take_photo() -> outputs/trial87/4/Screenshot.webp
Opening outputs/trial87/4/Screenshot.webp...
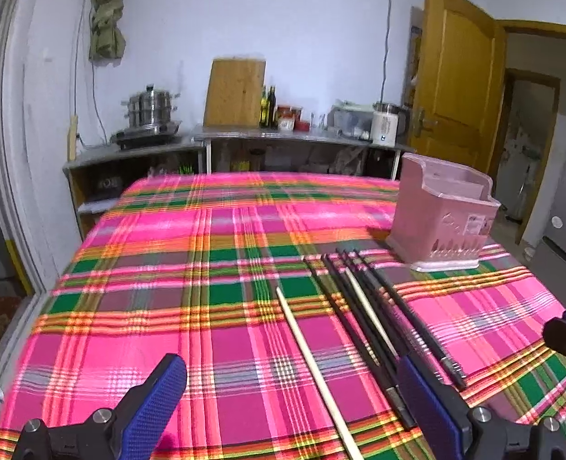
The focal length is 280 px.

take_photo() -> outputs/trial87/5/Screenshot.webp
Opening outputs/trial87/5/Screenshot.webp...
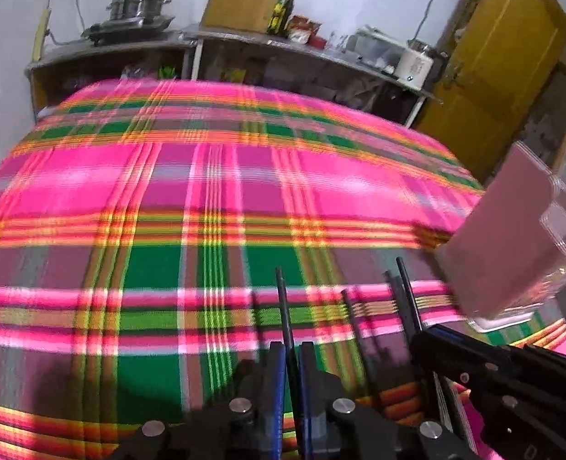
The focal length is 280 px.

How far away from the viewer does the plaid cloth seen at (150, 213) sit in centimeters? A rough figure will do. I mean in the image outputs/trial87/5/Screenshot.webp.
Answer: It's 19 centimetres away.
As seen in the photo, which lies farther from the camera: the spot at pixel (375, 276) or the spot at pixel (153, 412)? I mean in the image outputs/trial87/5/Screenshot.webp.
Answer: It would be the spot at pixel (375, 276).
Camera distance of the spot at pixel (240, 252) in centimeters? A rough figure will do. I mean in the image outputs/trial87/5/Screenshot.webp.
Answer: Estimated at 19 centimetres.
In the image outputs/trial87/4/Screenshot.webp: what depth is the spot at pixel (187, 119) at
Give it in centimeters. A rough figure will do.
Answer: Maybe 158 centimetres.
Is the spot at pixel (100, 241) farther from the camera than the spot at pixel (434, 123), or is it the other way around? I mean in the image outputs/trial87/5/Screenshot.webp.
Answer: the spot at pixel (434, 123)
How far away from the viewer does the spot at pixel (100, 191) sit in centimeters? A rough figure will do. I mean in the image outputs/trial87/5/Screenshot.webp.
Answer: The spot at pixel (100, 191) sits about 19 centimetres away.
